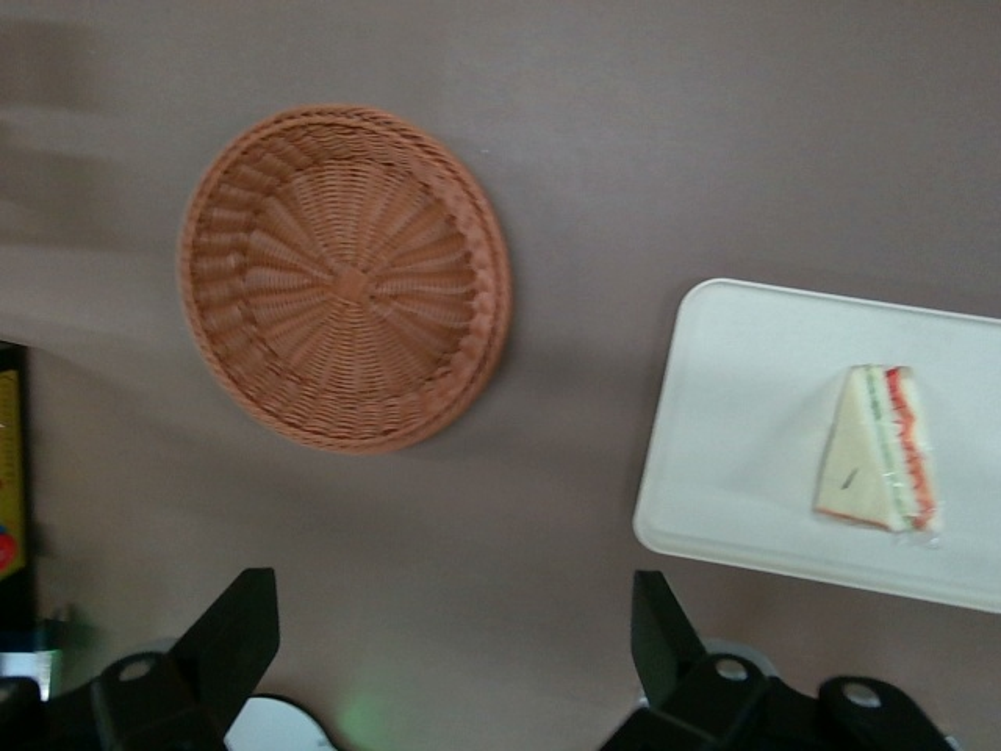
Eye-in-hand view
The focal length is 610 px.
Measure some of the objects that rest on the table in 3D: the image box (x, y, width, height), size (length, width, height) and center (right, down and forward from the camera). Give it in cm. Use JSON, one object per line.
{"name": "round wicker basket", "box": [180, 106, 331, 348], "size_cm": [28.4, 28.1, 6.0], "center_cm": [-13.3, -7.8, 54.0]}

